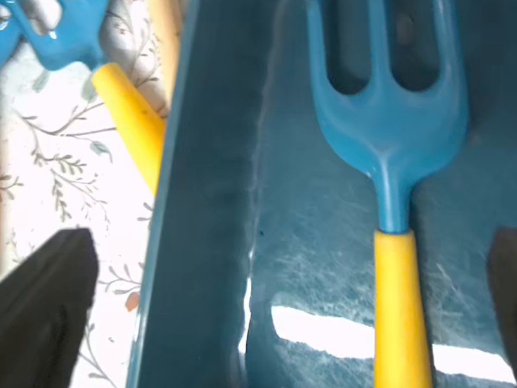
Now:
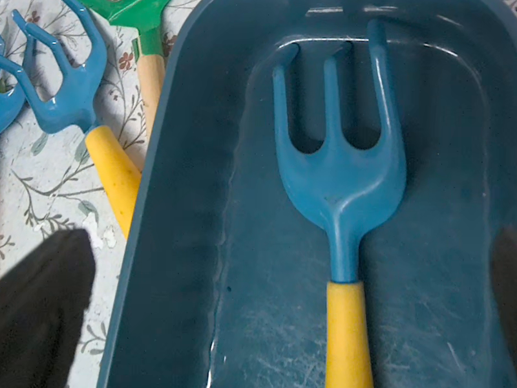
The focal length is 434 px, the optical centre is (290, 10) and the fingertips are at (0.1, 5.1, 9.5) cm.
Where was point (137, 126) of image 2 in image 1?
[149, 62]
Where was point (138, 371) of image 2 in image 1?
[173, 321]
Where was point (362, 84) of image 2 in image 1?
[415, 18]
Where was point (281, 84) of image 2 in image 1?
[316, 18]
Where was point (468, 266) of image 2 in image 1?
out of view
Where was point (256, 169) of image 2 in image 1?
[287, 110]
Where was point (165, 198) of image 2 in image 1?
[192, 144]
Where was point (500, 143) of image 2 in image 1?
out of view
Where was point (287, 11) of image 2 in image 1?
out of view
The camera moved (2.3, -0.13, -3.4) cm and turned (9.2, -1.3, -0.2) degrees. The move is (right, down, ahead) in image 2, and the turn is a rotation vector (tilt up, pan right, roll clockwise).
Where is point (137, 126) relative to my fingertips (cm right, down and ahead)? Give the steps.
Match in image 1: (149, 62)
Lens distortion: small
Corrected for the turn = (149, 62) rotated by (-9.2, 1.3, 0.2) degrees = (155, 134)
Shift in x = 155 - 137 = 18 px
Pixels from centre = 155 - 290 = -135 px
Depth = (focal length * move right - pixels from centre * move ahead) / shift = (434 * 2.3 - (-135) * (-3.4)) / 18 = (998.2 - 459) / 18 = 539.2 / 18 = 30.0 cm
Right of the camera: about -10.6 cm
Down from the camera: about 7.4 cm
Offset = (right, down, depth) - fingertips = (-10.6, 7.4, 30.0) - (0.1, 5.1, 9.5) = (-10.7, 2.3, 20.5) cm
Between the fingers? no
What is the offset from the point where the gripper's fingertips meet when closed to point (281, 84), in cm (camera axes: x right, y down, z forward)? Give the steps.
Match in image 1: (316, 18)
Lens distortion: small
Corrected for the turn = (316, 18) rotated by (-9.2, 1.3, 0.2) degrees = (326, 89)
Shift in x = 326 - 281 = 45 px
Pixels from centre = 326 - 290 = 36 px
Depth = (focal length * move right - pixels from centre * move ahead) / shift = (434 * 2.3 - 36 * (-3.4)) / 45 = (998.2 - (-122.4)) / 45 = 1120.6 / 45 = 24.9 cm
Right of the camera: about -0.5 cm
Down from the camera: about 4.0 cm
Offset = (right, down, depth) - fingertips = (-0.5, 4.0, 24.9) - (0.1, 5.1, 9.5) = (-0.6, -1.1, 15.4) cm
Between the fingers? no
